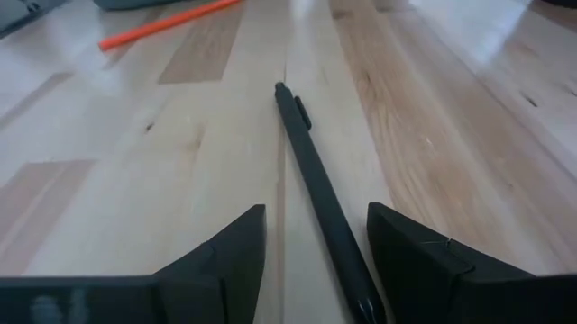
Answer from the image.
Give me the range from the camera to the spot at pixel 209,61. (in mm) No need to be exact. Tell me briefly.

Roughly 220 mm.

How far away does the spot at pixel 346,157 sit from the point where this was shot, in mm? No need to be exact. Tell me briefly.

Roughly 140 mm from the viewpoint.

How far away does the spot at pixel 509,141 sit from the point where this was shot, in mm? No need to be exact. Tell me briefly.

141 mm or so.

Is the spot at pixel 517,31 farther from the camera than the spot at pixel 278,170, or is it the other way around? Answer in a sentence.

It would be the spot at pixel 517,31.

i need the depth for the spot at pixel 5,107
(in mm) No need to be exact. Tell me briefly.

Around 190 mm.

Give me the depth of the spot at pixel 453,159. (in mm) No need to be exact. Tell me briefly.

About 135 mm from the camera.

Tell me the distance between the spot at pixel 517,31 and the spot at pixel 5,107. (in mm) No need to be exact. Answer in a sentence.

It's about 374 mm.

